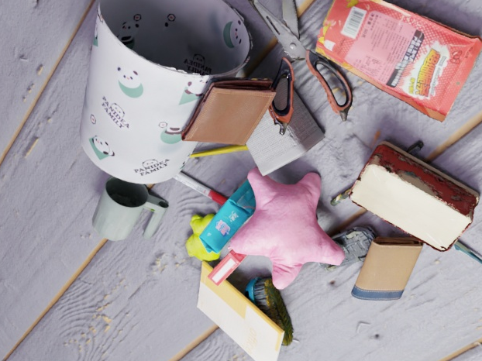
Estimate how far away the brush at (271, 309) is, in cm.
129.9
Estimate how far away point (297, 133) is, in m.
1.04
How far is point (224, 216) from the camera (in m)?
1.18
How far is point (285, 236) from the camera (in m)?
1.08
